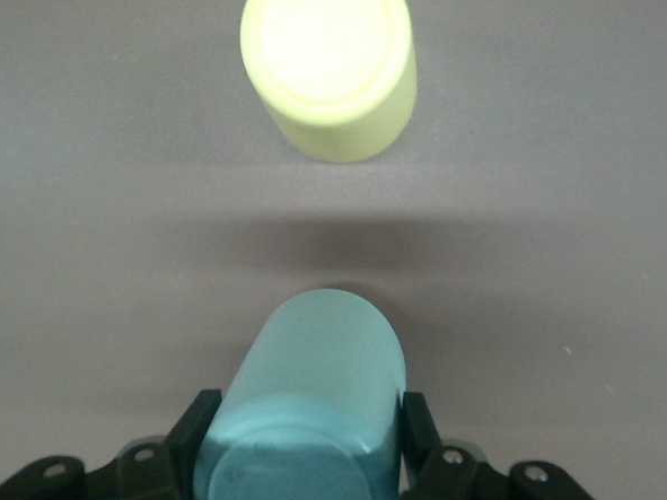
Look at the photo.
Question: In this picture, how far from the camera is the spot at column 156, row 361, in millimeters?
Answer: 250 millimeters

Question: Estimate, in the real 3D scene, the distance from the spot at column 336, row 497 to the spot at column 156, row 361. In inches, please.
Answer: 6.6 inches

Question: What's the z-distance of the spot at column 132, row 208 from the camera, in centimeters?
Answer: 23.7 centimeters

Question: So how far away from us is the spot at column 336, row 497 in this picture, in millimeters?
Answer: 116 millimeters

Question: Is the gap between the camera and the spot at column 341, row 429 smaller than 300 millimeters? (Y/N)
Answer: Y

